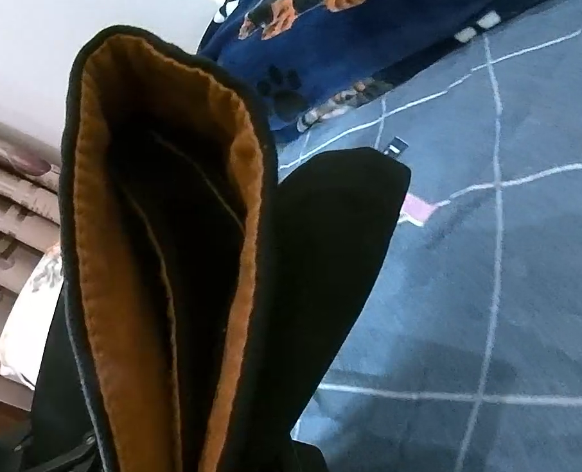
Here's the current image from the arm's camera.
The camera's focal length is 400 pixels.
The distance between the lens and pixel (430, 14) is 29.1 cm.
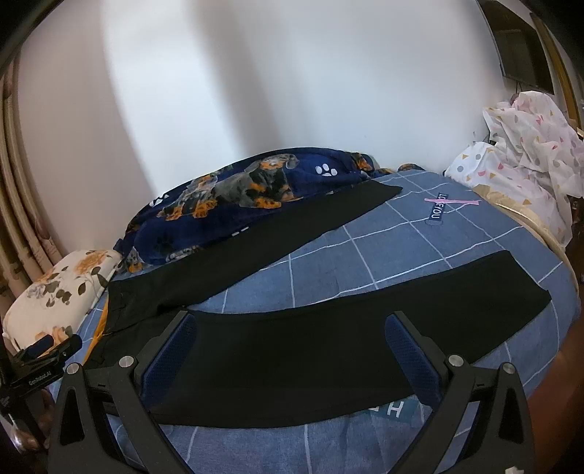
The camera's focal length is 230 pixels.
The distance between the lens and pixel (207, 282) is 41.6 cm.
